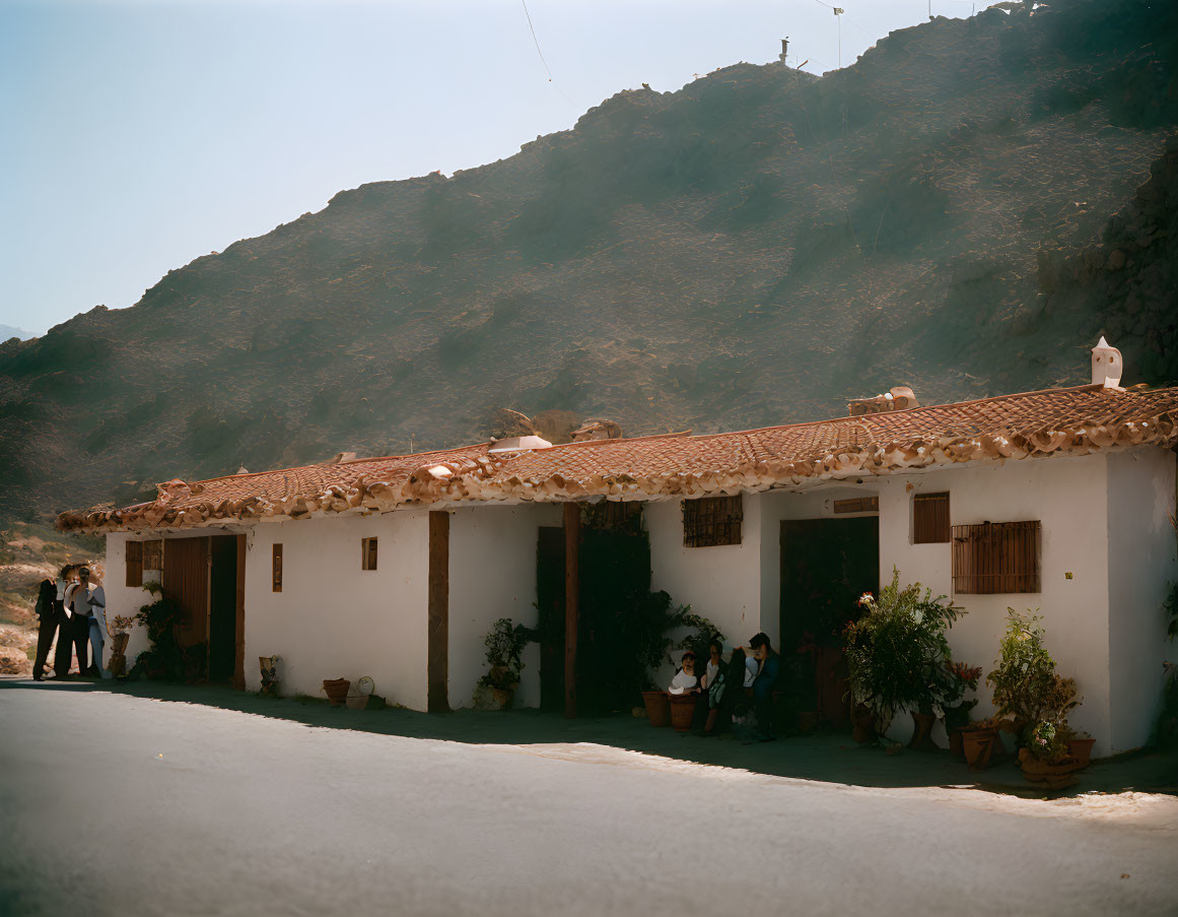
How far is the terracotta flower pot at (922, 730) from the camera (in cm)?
1061.7
